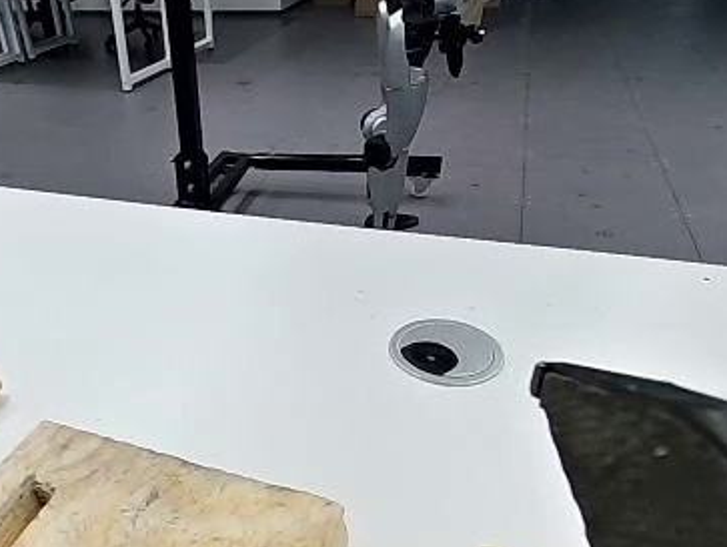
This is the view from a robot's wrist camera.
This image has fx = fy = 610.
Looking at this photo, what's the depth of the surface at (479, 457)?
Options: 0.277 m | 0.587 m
0.277 m
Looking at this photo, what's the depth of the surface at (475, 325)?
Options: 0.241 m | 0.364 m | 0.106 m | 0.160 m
0.364 m
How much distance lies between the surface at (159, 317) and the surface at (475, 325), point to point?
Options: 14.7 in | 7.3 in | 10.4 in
7.3 in
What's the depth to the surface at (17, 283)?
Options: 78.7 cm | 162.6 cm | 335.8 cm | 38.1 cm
38.1 cm
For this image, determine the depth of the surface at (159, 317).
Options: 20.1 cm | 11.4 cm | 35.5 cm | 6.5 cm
35.5 cm
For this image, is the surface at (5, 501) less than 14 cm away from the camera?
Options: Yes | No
No
